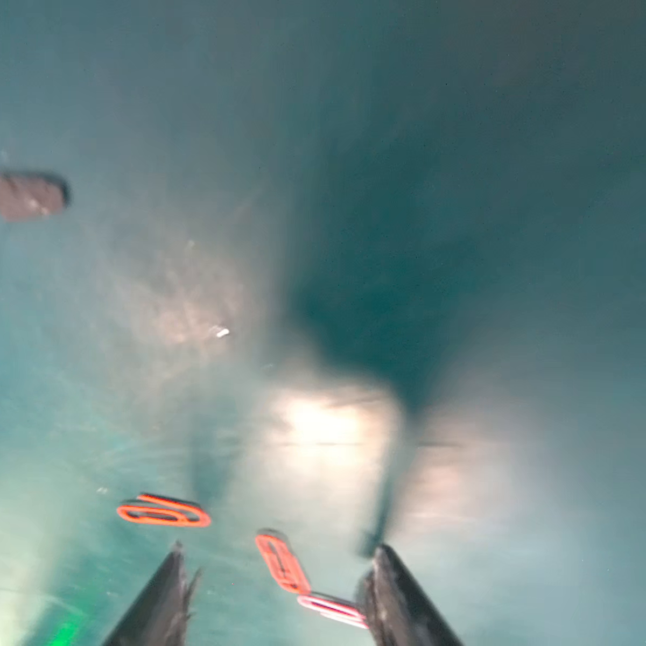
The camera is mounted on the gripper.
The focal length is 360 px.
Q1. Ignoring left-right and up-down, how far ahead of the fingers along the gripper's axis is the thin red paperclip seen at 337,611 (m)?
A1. The thin red paperclip seen at 337,611 is 0.011 meters ahead.

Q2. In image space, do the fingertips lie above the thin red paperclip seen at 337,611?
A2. Yes.

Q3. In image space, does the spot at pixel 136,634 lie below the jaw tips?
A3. Yes.

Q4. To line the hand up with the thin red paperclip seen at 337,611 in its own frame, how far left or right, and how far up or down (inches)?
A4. The in-plane displacement from the gripper axis to the thin red paperclip seen at 337,611 amounts to 0.8 inches right and 1.7 inches down.

